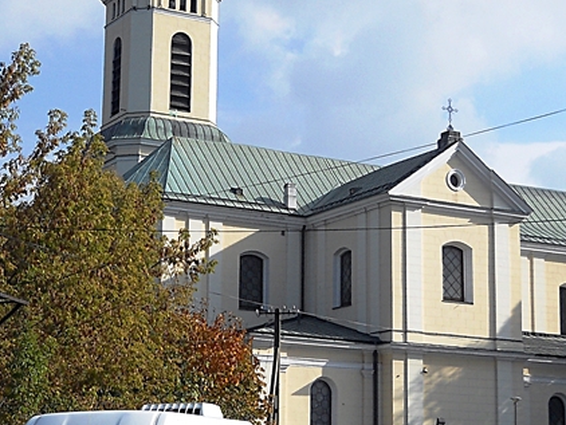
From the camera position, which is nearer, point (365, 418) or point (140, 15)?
point (365, 418)

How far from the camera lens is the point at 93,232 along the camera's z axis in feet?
92.2

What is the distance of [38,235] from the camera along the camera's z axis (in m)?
28.3

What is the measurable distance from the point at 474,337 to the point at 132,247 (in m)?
25.8

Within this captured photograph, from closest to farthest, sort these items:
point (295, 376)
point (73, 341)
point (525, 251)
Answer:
point (73, 341), point (295, 376), point (525, 251)

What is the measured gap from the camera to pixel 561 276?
6090cm

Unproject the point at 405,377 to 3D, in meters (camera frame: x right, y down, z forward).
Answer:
(4.67, 6.29, 50.50)

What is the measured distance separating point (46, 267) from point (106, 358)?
236 centimetres

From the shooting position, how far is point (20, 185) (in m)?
29.5

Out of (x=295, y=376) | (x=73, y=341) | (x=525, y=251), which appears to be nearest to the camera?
(x=73, y=341)

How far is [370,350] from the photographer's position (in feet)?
166

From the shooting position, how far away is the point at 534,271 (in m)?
59.7

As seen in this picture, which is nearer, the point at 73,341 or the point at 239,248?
the point at 73,341

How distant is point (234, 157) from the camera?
5760 cm

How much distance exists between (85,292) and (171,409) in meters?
9.44

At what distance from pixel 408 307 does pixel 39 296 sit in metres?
26.1

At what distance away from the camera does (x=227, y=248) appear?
176 ft

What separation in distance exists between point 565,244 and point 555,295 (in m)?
2.38

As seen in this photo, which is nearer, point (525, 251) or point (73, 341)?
point (73, 341)

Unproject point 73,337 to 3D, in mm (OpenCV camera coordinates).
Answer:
(-4385, 2607, 27404)

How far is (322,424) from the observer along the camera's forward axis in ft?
164

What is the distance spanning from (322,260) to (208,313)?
5.95m

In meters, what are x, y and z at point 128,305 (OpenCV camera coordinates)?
(-3.43, 2.05, 29.05)
